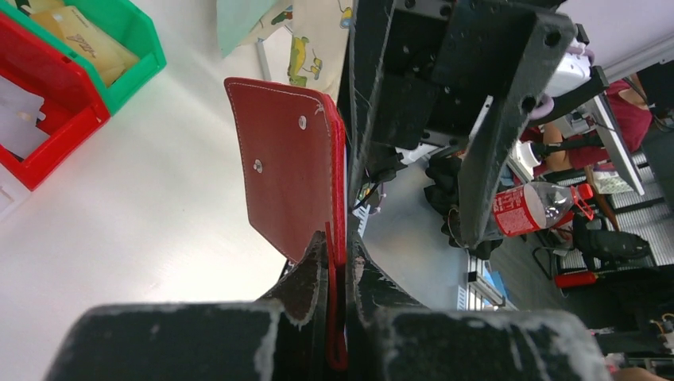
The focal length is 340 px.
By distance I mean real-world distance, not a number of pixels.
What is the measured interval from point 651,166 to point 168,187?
4.782 m

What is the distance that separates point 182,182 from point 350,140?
35.7 cm

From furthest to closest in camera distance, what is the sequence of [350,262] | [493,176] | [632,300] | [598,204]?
[632,300] → [598,204] → [493,176] → [350,262]

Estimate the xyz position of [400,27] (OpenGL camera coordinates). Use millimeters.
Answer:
(33, 94, -195)

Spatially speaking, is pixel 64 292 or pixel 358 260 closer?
pixel 358 260

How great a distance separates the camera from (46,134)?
1.219 ft

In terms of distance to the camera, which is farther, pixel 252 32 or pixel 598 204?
pixel 598 204

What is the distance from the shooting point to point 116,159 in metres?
0.423

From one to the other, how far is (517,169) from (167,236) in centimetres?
139.5

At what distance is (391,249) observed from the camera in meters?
0.727

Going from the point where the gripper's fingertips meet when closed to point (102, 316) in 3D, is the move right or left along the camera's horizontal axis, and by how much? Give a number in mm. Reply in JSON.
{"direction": "left", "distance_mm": 22}

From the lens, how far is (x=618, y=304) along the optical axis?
12.274ft

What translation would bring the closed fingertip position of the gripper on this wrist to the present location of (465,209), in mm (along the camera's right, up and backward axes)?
(71, 8, -44)

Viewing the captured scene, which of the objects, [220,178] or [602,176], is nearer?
[220,178]

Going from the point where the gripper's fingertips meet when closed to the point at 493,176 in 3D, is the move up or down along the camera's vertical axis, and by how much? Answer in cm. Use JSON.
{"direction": "up", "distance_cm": 2.6}

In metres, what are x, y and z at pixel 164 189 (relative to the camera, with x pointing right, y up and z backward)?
(-0.235, 0.003, -0.452)

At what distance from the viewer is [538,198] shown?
752 millimetres

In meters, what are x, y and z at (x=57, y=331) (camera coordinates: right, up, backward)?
(-0.282, -0.138, -0.336)

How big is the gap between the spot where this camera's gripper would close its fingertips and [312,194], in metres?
0.021

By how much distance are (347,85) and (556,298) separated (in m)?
4.431

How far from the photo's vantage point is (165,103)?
491 mm

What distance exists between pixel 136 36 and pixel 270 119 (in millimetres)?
398

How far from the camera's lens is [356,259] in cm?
10.3

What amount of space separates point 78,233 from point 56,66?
178 millimetres

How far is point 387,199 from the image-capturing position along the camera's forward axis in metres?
0.778

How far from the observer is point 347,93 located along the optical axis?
196 millimetres

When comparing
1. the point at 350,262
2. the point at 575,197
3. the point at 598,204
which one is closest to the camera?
the point at 350,262
